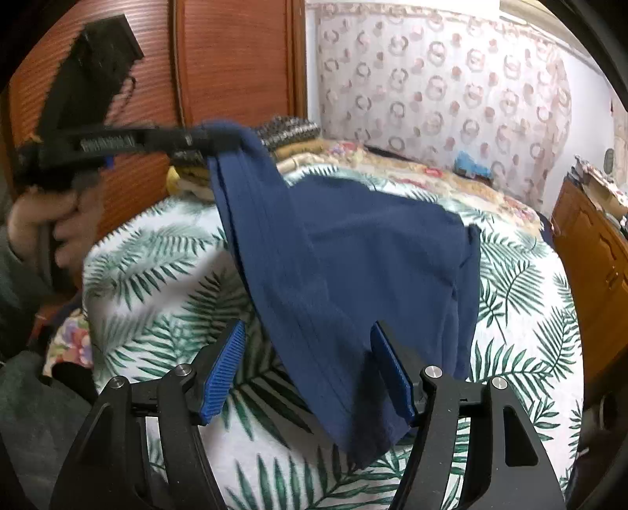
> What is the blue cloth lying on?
It is lying on a white sheet printed with green leaves.
> Guess how far point [216, 252] is from the lens. Give it in cm. Tell me briefly.
26.4 centimetres from the camera.
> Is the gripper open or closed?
The gripper at the bottom of the view is open.
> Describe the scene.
A dark blue cloth lies over a white sheet with a green leaf pattern, and one end of it is lifted by a black hand-held tool on the left. Two black gripper fingers with blue pads reach in from the bottom of the view. Brown wooden furniture and a pale curtain with a ring pattern are in the background.
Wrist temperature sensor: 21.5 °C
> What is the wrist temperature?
The wrist temperature is 21.5 °C.
> What distance is the cloth @ [353, 255] from the camera at? Give it in cm. Tell me briefly.
Estimated at 21.0 centimetres.
